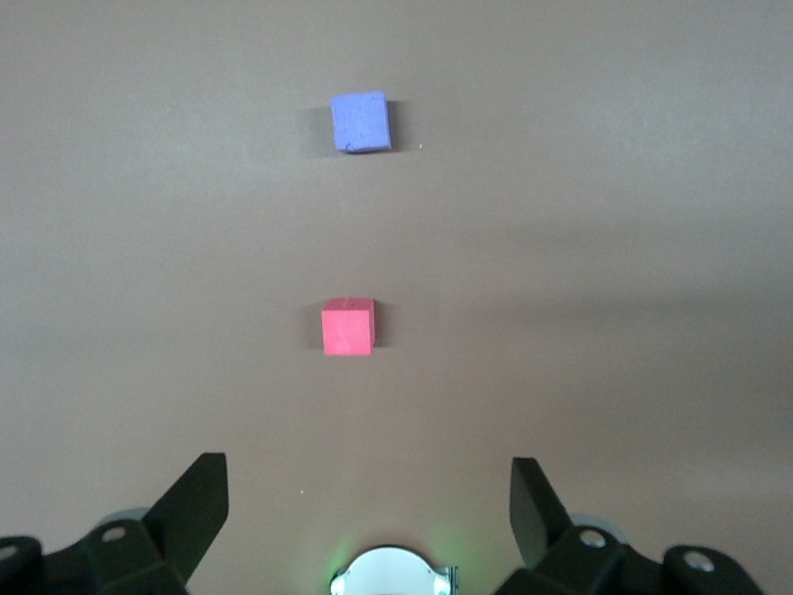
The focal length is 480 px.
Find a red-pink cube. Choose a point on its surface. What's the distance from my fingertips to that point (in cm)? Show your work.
Where the fingertips would meet: pixel (370, 484), depth ≈ 16.4 cm
Red-pink cube: pixel (348, 316), depth ≈ 60.1 cm
Forward = object depth - fingertip depth = 60.1 - 16.4 = 43.7 cm
Right of the fingertips ≈ -5.4 cm
Down from the fingertips ≈ -4.5 cm
Total distance = √(forward² + right² + down²) = √(43.7² + (-5.4)² + (-4.5)²) = 44.3 cm
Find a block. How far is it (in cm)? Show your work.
Location: (362, 130)
Edge pixels: (357, 93), (364, 152)
Apparent span = √((364 - 357)² + (152 - 93)²) = 59 px
Real span ≈ 6.4 cm
Depth = focal length × real span / apparent span = 480 × 6.4 / 59 = 52.1 cm
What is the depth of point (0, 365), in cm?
69.6
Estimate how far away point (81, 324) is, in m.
0.68
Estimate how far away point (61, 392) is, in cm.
70.5
